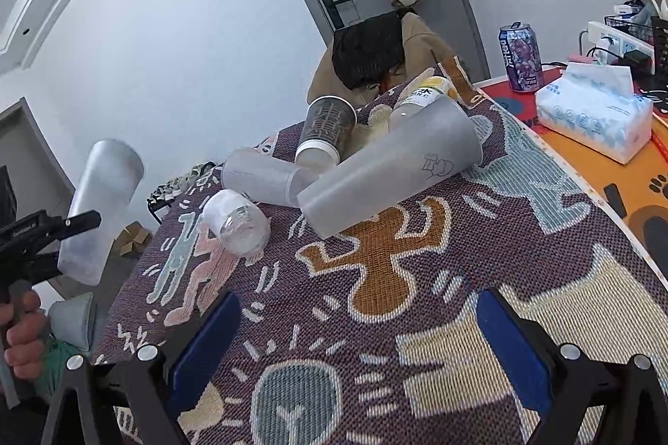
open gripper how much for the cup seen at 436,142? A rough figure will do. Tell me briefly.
roughly 0.07 metres

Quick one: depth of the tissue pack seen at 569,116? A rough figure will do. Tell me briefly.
Looks like 0.27 metres.

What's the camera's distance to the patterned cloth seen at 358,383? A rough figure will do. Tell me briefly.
I'd estimate 0.18 metres.

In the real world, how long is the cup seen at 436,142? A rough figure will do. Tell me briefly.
Approximately 0.19 metres.

